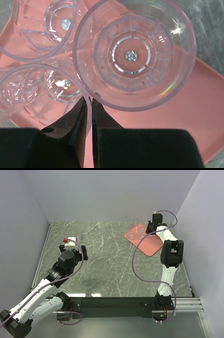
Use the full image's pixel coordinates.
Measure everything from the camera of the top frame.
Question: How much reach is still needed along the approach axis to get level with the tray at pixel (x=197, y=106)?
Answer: 0.8 inches

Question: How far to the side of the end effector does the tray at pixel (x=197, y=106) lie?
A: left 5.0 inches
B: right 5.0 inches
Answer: B

